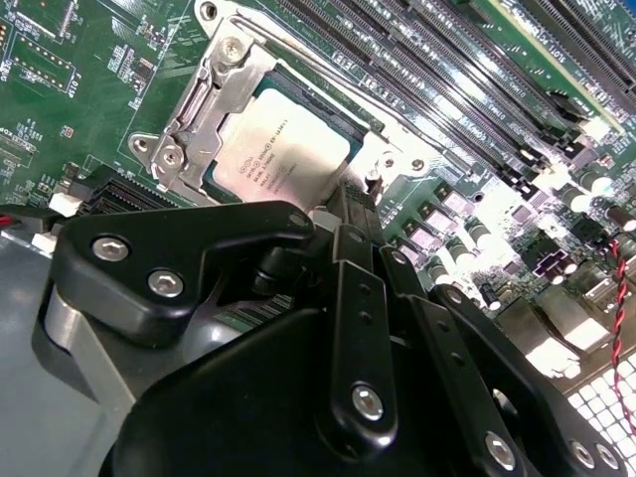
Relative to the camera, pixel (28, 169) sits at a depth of 155 mm.
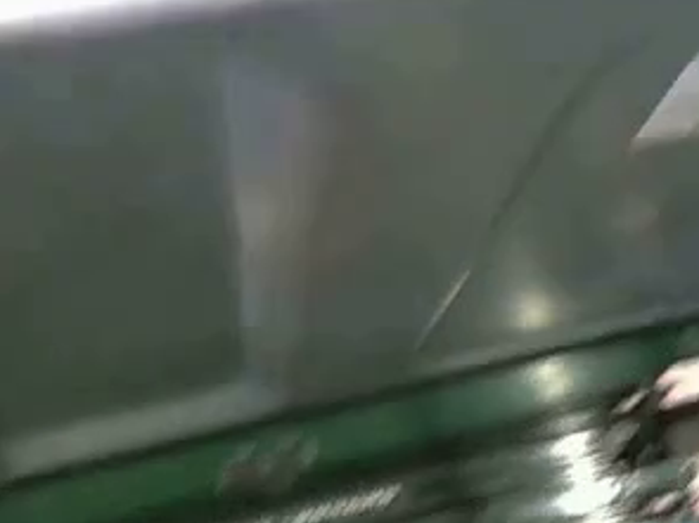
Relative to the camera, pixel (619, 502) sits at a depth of 174 mm.
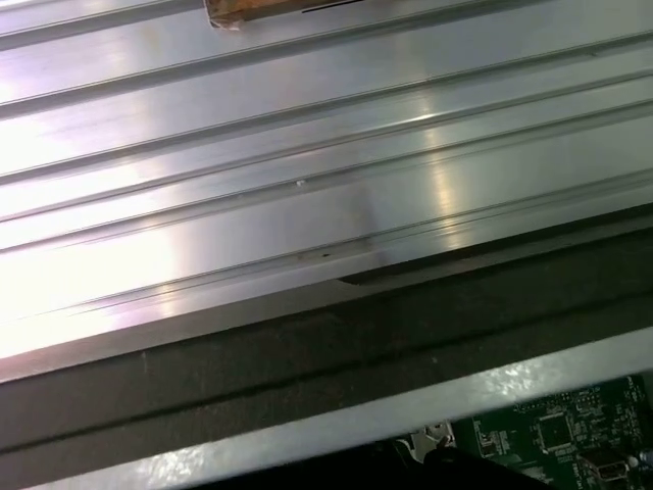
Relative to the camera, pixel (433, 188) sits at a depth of 238 mm.
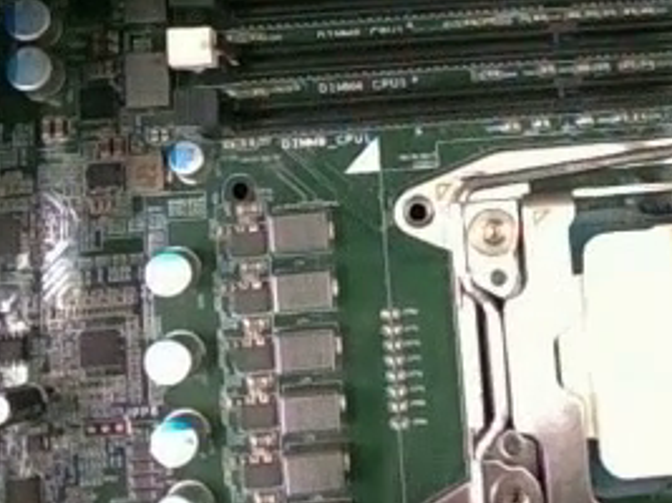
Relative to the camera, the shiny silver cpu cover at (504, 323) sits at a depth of 176 mm.
